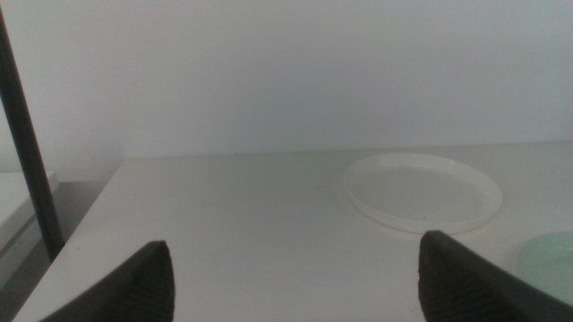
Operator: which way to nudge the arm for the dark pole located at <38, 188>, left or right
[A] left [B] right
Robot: [A]
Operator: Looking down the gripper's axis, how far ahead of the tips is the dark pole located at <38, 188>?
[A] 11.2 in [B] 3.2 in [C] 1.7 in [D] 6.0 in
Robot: [A]
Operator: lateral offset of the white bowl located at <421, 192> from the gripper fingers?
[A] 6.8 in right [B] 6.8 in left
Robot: [A]
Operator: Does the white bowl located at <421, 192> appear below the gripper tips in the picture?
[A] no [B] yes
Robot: [A]
